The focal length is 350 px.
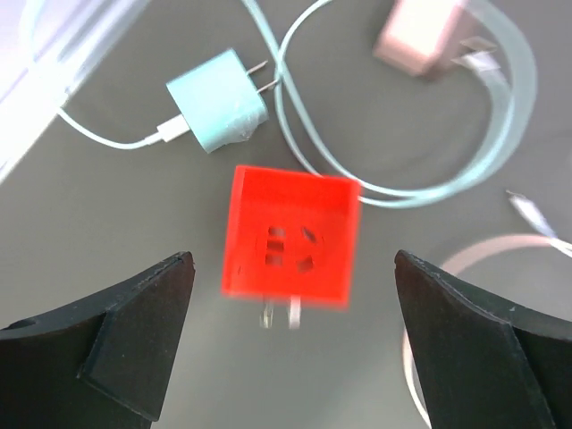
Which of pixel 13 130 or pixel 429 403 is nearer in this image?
pixel 429 403

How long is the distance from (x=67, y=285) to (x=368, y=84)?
0.740 feet

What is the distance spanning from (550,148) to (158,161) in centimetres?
25.0

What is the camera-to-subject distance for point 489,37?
0.223m

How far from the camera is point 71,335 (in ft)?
0.226

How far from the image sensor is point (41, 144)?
21.4cm

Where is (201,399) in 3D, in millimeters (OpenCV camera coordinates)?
(-55, 114, 214)

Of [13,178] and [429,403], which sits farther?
[13,178]

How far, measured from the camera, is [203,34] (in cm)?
21.8

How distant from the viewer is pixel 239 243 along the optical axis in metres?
0.156

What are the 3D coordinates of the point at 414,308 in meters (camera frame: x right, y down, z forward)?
(0.044, 0.034, 0.125)

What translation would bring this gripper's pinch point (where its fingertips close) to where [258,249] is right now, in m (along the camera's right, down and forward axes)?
(-0.015, -0.004, 0.007)

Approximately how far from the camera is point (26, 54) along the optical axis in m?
0.216

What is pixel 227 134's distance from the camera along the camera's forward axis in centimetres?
19.8

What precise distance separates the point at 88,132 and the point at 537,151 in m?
0.283

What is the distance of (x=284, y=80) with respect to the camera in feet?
0.715

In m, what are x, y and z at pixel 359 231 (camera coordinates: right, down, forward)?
(0.043, 0.011, 0.218)

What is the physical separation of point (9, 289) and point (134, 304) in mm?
176

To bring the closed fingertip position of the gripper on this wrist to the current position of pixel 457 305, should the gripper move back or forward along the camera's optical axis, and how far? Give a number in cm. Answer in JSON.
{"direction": "back", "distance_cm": 5.7}

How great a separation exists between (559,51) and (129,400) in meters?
0.299

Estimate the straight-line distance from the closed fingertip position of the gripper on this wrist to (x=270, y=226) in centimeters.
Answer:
1.9

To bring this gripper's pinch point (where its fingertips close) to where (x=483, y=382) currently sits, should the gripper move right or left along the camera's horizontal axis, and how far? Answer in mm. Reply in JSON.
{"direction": "right", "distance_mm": 44}

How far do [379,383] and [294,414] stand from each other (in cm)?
5.6

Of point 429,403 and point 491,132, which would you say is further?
point 491,132

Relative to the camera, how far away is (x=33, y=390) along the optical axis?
0.197 ft
